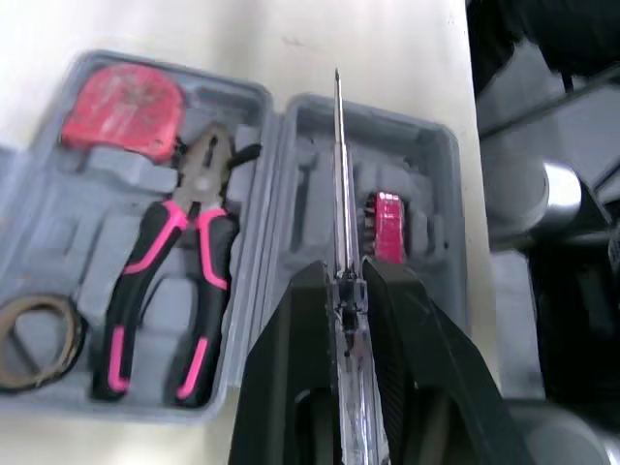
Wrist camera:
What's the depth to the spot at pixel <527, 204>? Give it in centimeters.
It's roughly 37 centimetres from the lens.

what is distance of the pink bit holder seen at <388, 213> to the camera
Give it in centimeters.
Estimated at 22 centimetres.

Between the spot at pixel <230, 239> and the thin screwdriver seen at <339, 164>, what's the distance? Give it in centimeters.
About 10 centimetres, straight-line.

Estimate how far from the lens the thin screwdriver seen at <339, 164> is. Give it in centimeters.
Somewhere near 12 centimetres.

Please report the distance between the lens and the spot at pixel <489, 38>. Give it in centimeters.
Estimated at 87 centimetres.

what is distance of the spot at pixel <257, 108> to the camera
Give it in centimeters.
It's roughly 24 centimetres from the lens.

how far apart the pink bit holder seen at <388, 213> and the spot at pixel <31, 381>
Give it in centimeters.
About 19 centimetres.

